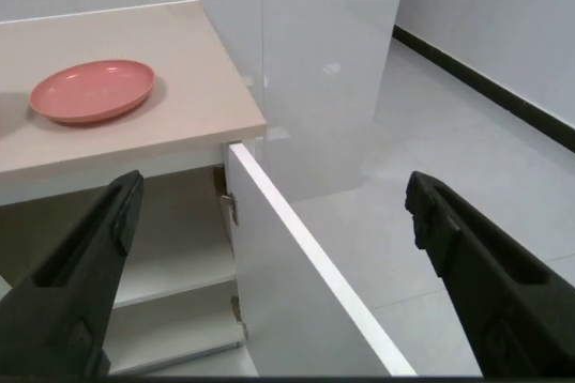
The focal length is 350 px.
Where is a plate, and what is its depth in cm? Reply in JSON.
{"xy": [91, 90], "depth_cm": 50.8}
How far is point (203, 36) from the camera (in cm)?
64.0
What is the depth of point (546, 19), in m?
1.330
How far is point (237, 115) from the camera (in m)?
0.441
